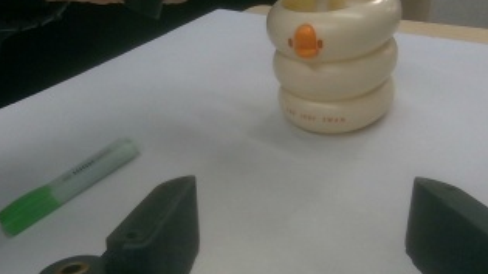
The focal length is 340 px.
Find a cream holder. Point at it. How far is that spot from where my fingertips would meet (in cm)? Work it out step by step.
Where the fingertips would meet: at (298, 194), depth ≈ 11.2 cm
Cream holder: at (335, 59), depth ≈ 23.9 cm
Ahead = object depth - fingertip depth = 23.9 - 11.2 = 12.7 cm
Right of the fingertips ≈ 3.6 cm
Down from the fingertips ≈ -8.9 cm
Straight-line distance = √(ahead² + right² + down²) = √(12.7² + 3.6² + (-8.9)²) = 15.9 cm
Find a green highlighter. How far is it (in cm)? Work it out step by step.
Location: (47, 197)
Edge pixels: (61, 175), (75, 196)
Size in pixels = √((75 - 61)² + (196 - 175)²) = 25 px
True size ≈ 2.1 cm
Depth = focal length · true size / size in pixels = 340 · 2.1 / 25 = 28.6 cm
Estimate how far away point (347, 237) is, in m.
0.211
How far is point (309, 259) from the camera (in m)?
0.204
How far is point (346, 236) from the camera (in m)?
0.212
